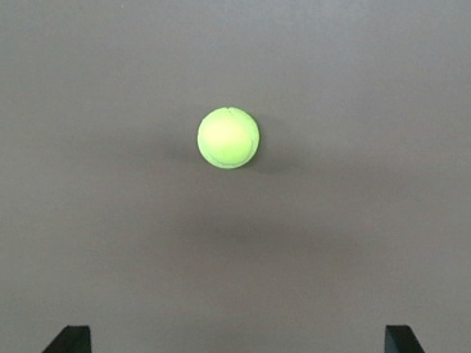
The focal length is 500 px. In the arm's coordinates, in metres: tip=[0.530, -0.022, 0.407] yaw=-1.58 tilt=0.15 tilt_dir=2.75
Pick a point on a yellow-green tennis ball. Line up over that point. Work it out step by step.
Yellow-green tennis ball: at (229, 130)
Where the gripper would land: (281, 119)
Gap right in the picture ≈ -0.052 m
Gap up in the picture ≈ -0.001 m
Picture right, in the arm's axes = (cos(yaw), sin(yaw)) = (cos(-1.58), sin(-1.58)) = (-0.009, -1.000)
Picture up, in the arm's axes = (-sin(yaw), cos(yaw)) = (1.000, -0.009)
Move = gap right × picture right + gap up × picture up = -0.052 × (-0.009, -1.000) + (-0.001) × (1.000, -0.009) = (-0.001, 0.052) m
New position = tip + move = (0.530, -0.022) + (-0.001, 0.052) = (0.529, 0.030) m
Length of the move = √((-0.001)² + 0.052²) = 0.052 m
Lined up already (within 0.02 m)? 0.052 ≥ 0.02, so no
